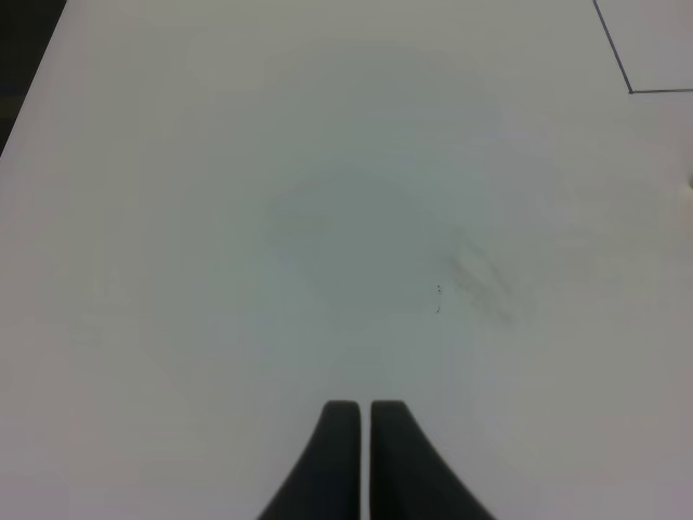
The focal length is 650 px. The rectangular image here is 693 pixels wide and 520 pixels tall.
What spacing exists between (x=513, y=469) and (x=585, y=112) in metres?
0.282

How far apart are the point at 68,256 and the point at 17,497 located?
152 millimetres

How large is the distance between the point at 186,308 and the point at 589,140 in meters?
0.308

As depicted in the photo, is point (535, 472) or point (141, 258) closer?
point (535, 472)

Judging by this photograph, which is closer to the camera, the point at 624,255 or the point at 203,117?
the point at 624,255

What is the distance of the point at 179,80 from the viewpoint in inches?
20.48

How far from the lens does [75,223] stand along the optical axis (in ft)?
1.445

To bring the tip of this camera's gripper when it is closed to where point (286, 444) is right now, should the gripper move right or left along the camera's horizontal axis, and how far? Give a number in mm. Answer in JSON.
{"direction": "left", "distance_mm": 39}

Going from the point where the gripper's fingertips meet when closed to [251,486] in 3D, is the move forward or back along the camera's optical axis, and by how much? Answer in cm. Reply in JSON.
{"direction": "forward", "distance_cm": 22.1}

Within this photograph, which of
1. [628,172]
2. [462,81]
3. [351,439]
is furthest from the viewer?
[462,81]

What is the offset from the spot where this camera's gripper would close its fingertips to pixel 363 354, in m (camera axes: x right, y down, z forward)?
(0.003, 0.023, 0.264)

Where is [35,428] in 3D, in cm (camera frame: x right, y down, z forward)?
(-17.3, 8.9, 36.1)

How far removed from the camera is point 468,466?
0.351 meters

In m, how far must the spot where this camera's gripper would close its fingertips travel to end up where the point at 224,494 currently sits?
0.246

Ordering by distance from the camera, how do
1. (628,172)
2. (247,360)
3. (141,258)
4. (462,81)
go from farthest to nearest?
(462,81) → (628,172) → (141,258) → (247,360)

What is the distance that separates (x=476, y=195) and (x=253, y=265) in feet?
0.527

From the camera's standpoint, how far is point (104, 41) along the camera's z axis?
0.547 meters

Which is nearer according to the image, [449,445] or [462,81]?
[449,445]

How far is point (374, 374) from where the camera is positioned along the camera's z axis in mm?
380

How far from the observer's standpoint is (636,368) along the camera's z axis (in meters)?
0.382

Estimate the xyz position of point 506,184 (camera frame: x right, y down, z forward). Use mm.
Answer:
(107, -55, 459)

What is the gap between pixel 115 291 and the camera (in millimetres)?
410

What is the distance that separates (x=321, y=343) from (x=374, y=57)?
0.260 m

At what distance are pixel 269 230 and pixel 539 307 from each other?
0.593ft

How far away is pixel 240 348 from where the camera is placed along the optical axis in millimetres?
389

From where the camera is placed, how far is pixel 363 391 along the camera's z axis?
1.223 feet

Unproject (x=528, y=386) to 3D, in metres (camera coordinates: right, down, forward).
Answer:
(0.101, 0.070, 0.376)
